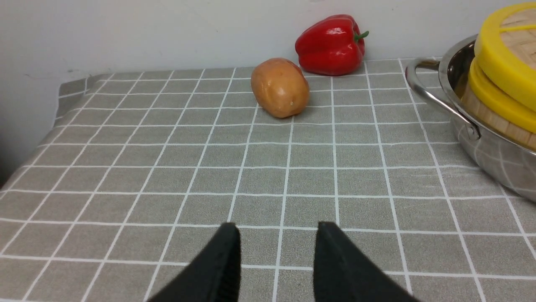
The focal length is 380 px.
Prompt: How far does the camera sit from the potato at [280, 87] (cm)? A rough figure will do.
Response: about 41 cm

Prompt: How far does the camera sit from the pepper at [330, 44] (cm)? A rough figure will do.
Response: about 48 cm

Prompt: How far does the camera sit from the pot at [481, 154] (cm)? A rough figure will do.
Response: about 32 cm

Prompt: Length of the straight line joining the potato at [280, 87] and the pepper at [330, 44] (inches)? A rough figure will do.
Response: about 5 in

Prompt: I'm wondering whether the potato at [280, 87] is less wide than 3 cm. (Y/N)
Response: N

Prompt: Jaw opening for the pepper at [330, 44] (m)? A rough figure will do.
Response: about 0.09 m

